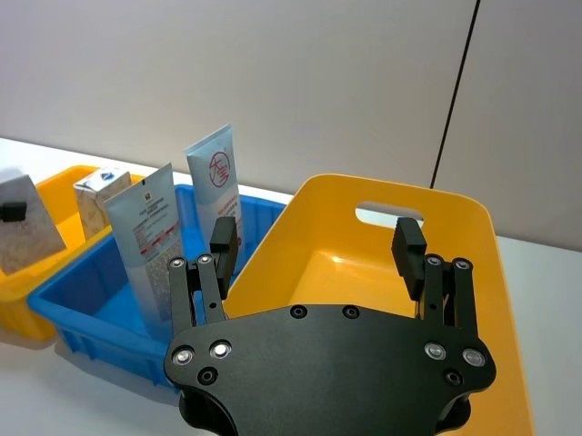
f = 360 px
Question: Depth reading at the large yellow bin seen at (474, 218)? No need to be exact.
Answer: 369 millimetres.

Question: How far off is the spot at pixel (129, 347) from whoever took this picture? No need to be exact.
Answer: 288 millimetres.

Question: Which is nearest the camera out of the spot at pixel (313, 164) and the spot at pixel (367, 323)?
Answer: The spot at pixel (367, 323).

